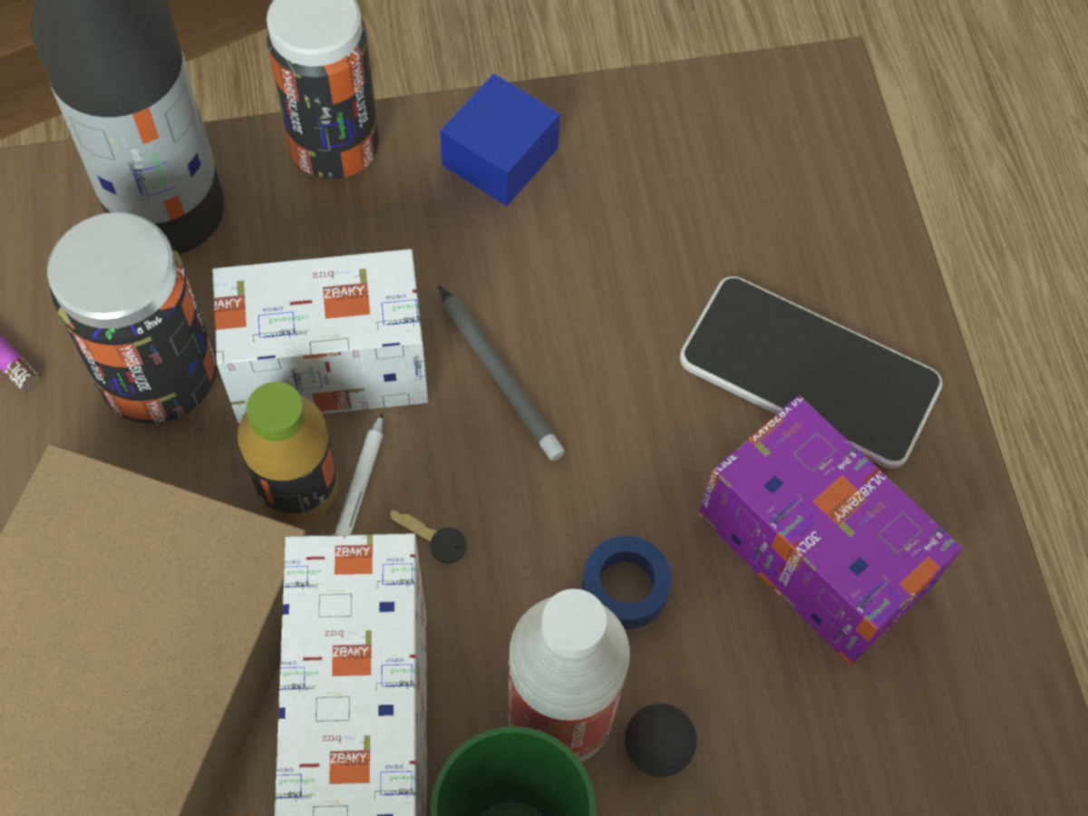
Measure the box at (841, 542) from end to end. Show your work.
Real size ~ 12.9 cm
Edges: (742, 444), (909, 609)
Size in pixels = sqrt((909 - 742)**2 + (609 - 444)**2) = 235 px
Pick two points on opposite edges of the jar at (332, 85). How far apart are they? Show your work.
Real size ~ 5.8 cm
Edges: (277, 92), (372, 81)
Size in pixels = sqrt((372 - 277)**2 + (92 - 81)**2) = 96 px
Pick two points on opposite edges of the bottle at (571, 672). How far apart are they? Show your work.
Real size ~ 5.7 cm
Edges: (510, 656), (622, 687)
Size in pixels = sqrt((622 - 510)**2 + (687 - 656)**2) = 116 px
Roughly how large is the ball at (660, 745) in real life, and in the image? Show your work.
Real size ~ 3.9 cm
Edges: (660, 704), (660, 776)
Size in pixels = 776 - 704 = 72 px
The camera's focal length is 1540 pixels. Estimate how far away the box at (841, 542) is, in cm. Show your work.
Depth = focal length * real size / size in pixels = 1540 * 12.9 / 235 = 84.5 cm
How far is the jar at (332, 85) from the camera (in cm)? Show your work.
Depth = focal length * real size / size in pixels = 1540 * 5.8 / 96 = 93.0 cm
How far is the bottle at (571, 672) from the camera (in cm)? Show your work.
Depth = focal length * real size / size in pixels = 1540 * 5.7 / 116 = 75.7 cm
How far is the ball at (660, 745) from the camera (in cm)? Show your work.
Depth = focal length * real size / size in pixels = 1540 * 3.9 / 72 = 83.4 cm
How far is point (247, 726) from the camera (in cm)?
85.7
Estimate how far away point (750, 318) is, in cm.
98.0
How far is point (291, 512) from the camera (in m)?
0.905
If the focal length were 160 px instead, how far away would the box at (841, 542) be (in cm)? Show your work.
Depth = focal length * real size / size in pixels = 160 * 12.9 / 235 = 8.8 cm
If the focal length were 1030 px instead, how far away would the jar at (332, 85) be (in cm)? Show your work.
Depth = focal length * real size / size in pixels = 1030 * 5.8 / 96 = 62.2 cm
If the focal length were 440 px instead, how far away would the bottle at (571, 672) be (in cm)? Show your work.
Depth = focal length * real size / size in pixels = 440 * 5.7 / 116 = 21.6 cm
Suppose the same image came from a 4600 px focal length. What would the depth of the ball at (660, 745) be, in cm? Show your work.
Depth = focal length * real size / size in pixels = 4600 * 3.9 / 72 = 249.2 cm
